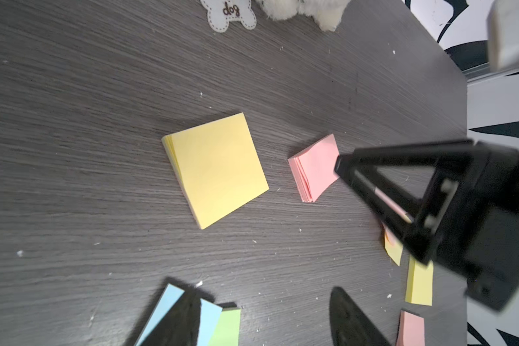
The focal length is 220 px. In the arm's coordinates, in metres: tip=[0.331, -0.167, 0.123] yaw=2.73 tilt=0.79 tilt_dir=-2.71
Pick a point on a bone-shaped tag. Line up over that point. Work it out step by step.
Bone-shaped tag: pixel (228, 11)
Spot straight below the gripper: (189, 252)
Offset right in the picture ≈ 0.027 m
Offset up in the picture ≈ 0.206 m
Picture right, in the arm's axes = (cos(yaw), sin(yaw)) = (cos(2.73), sin(2.73)) = (-0.916, 0.400)
Picture up, in the arm's axes = (-sin(yaw), cos(yaw)) = (-0.400, -0.916)
Move = offset right × picture right + offset up × picture up = 0.027 × (-0.916, 0.400) + 0.206 × (-0.400, -0.916) = (-0.107, -0.178) m
Goal = tip + move = (0.331, -0.167) + (-0.107, -0.178) = (0.224, -0.345) m
Distance to move = √((-0.107)² + (-0.178)²) = 0.208 m
Lined up before the move (within 0.02 m)? 0.208 ≥ 0.02, so no
